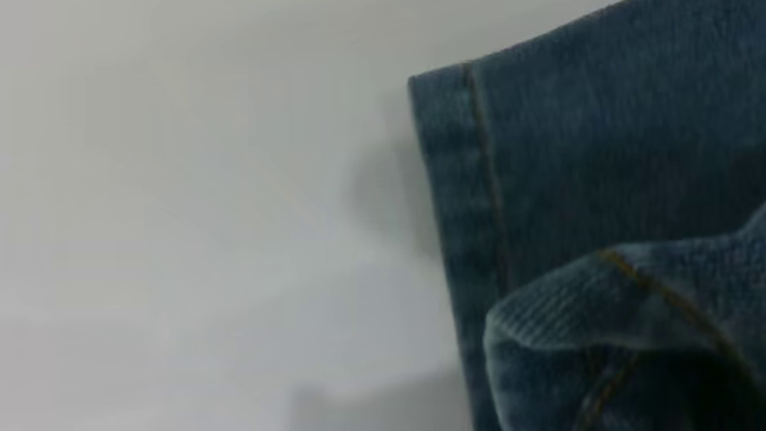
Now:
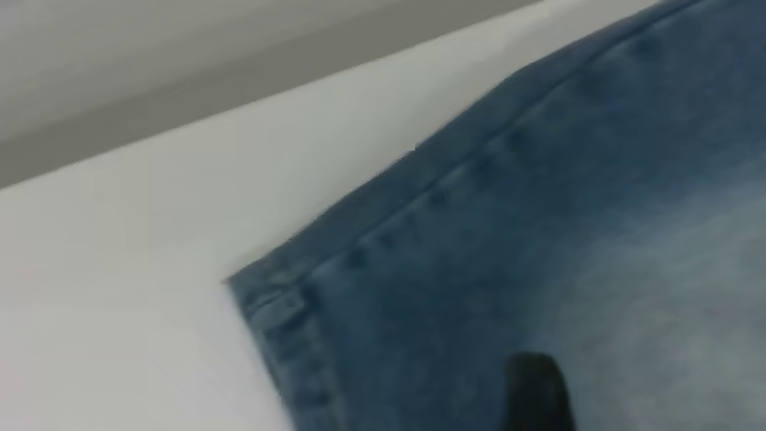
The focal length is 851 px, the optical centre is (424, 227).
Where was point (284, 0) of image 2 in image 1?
out of view
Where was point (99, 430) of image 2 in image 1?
[74, 304]
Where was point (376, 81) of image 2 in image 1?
out of view
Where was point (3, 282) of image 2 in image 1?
out of view
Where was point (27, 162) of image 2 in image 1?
out of view
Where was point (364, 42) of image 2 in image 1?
out of view
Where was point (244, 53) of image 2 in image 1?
out of view
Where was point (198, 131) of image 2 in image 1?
out of view
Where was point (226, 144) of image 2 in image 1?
out of view
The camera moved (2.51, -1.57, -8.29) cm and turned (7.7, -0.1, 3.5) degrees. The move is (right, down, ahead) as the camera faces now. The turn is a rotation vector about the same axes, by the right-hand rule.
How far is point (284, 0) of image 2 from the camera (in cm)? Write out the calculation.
Match in image 1: out of view, so can't triangulate
Depth by eye ≈ 36.6 cm
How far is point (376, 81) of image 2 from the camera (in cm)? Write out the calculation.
Match in image 1: out of view, so can't triangulate
Depth by eye ≈ 33.6 cm
